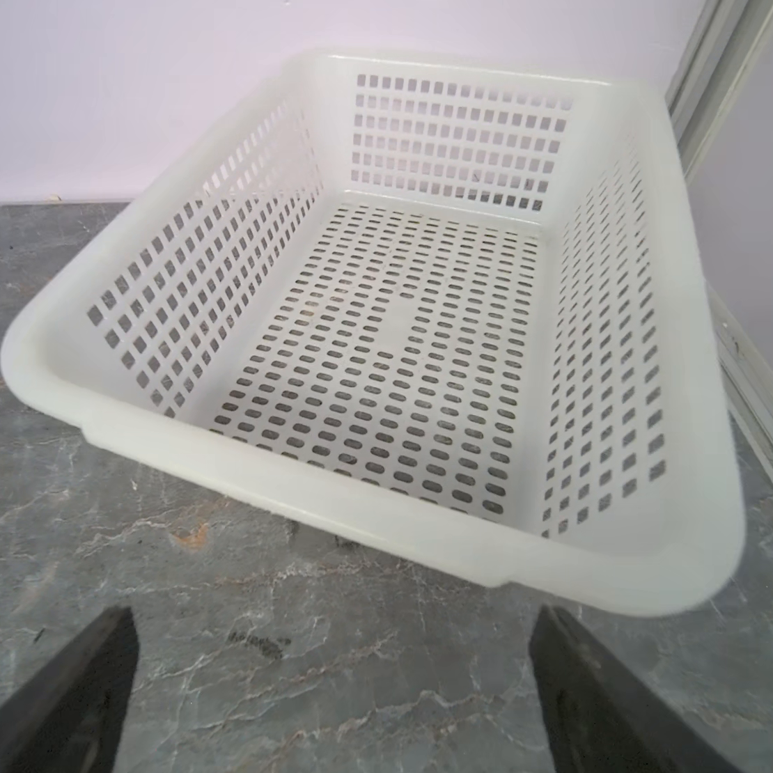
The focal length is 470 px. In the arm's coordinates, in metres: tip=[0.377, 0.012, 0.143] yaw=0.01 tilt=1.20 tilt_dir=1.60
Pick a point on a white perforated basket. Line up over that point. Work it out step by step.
White perforated basket: at (308, 485)
Spot straight below the gripper: (346, 727)
Error right in the image: about -0.007 m
Error up in the image: about 0.046 m
Image right, in the arm's axes = (cos(yaw), sin(yaw)) = (cos(0.01), sin(0.01)) = (1.000, 0.010)
Image up, in the arm's axes = (-sin(yaw), cos(yaw)) = (-0.010, 1.000)
Move = error right * image right + error up * image up = -0.007 * (1.000, 0.010) + 0.046 * (-0.010, 1.000) = (-0.007, 0.046) m
New position = tip + move = (0.377, 0.012) + (-0.007, 0.046) = (0.370, 0.058) m
Distance to move = sqrt((-0.007)^2 + 0.046^2) = 0.047 m
Lined up to begin with (within 0.02 m)? 0.047 >= 0.02, so no
